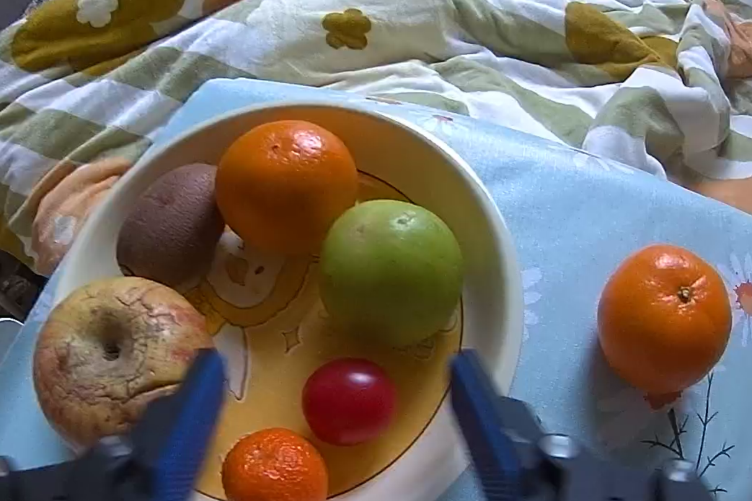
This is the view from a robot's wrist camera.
Suppose someone at the camera is told the little mandarin seen at (275, 479) is rightward of the green apple seen at (391, 272). Were they told the truth? -> no
If the robot clears objects from right to left in the image, which does it pick first, the green apple seen at (391, 272) or the little mandarin seen at (275, 479)? -> the green apple
